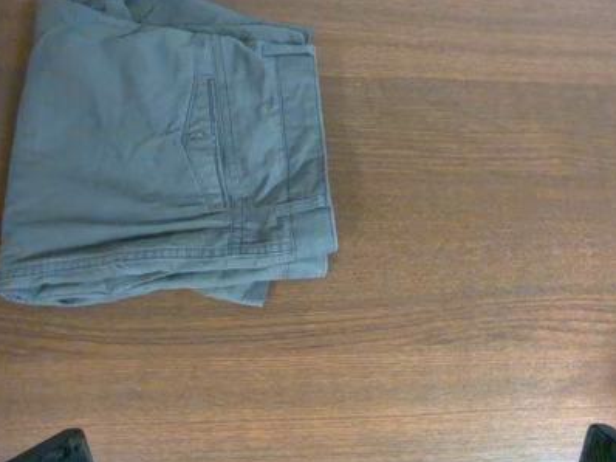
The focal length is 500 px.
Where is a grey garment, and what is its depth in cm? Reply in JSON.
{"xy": [169, 197], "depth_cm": 43.7}
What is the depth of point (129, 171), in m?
0.438
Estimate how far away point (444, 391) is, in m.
0.454
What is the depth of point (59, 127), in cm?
43.9
